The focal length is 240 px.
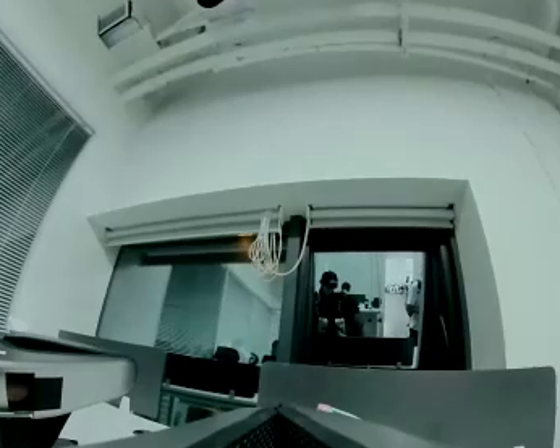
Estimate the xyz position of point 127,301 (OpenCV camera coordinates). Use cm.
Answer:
(-109.5, 50.5, 150.4)

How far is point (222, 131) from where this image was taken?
1.499m

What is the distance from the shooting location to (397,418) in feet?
1.357

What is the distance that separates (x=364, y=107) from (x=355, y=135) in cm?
27.1

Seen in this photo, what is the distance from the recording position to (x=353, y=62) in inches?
67.86

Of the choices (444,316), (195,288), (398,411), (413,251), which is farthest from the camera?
(195,288)

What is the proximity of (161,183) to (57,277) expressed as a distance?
2.873ft

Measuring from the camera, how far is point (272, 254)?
1147 mm

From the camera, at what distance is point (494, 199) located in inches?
33.29

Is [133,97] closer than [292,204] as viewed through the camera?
No

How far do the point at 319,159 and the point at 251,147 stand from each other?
15.23 inches

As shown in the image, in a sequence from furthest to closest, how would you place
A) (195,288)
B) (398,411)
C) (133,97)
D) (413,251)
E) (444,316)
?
(133,97) > (195,288) > (413,251) > (444,316) > (398,411)

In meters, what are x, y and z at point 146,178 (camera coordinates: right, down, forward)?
(-0.825, -0.311, 1.455)

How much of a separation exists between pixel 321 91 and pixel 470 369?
66.66 inches

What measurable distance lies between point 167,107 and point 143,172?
828 millimetres

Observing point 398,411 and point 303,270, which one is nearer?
point 398,411

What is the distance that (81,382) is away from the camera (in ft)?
0.316

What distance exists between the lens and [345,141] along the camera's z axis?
1.194 metres

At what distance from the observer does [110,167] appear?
1650mm

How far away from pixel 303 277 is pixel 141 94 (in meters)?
1.842

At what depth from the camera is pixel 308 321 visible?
3.548 feet

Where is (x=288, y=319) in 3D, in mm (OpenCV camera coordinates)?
(39, 406, 987)
